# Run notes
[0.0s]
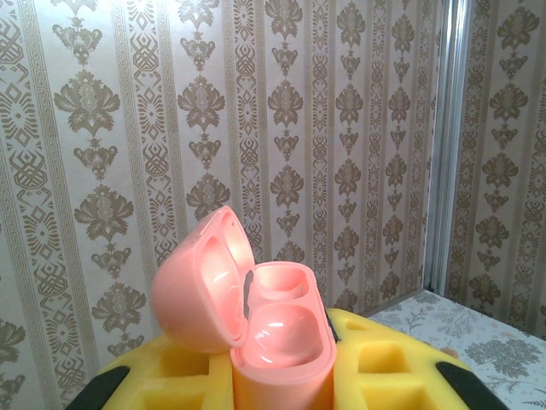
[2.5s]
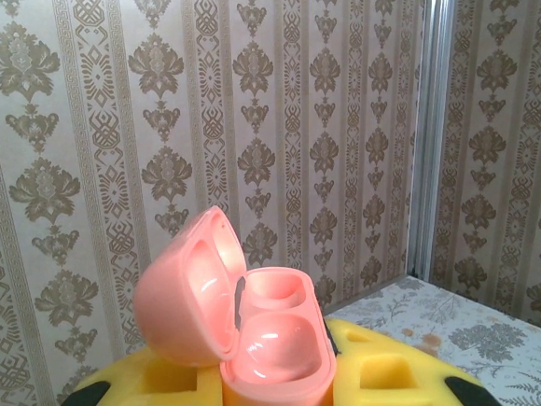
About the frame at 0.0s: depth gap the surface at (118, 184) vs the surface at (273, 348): 0.359 m.
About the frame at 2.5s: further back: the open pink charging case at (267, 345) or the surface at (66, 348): The surface at (66, 348).
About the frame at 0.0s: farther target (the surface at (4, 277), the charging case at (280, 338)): The surface at (4, 277).
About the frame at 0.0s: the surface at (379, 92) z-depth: 0.644 m.
